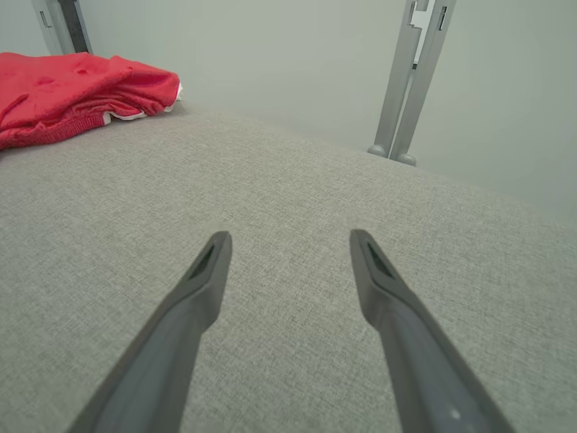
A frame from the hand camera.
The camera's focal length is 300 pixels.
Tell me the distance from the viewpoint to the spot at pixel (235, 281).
Maybe 17cm.
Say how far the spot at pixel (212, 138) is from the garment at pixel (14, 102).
Looks like 22cm.
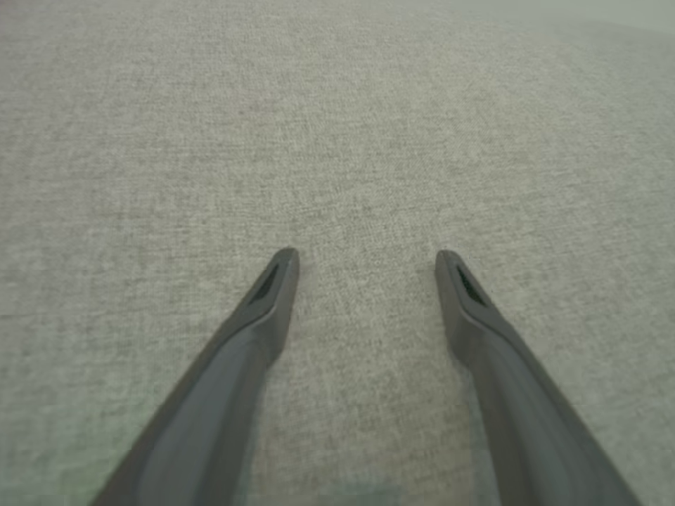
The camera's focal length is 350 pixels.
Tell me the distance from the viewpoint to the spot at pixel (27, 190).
Maybe 10cm.
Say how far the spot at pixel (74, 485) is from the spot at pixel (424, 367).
Looks like 8cm.
